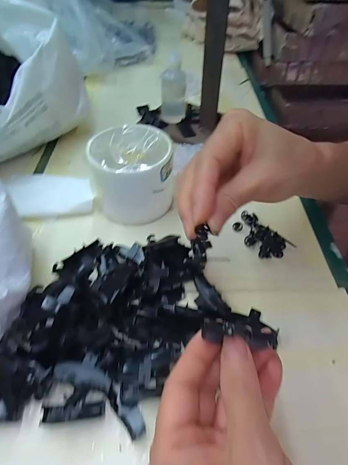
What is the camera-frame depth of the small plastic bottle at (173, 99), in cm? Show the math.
Edge pixels: (173, 68), (173, 123)
Actual span across the line of sight ≈ 8.1 cm
Span in pixels = 123 − 68 = 55 px
Focal length ≈ 280 px
Depth = focal length × actual span ÷ span in pixels = 280 × 8.1 ÷ 55 = 41.2 cm
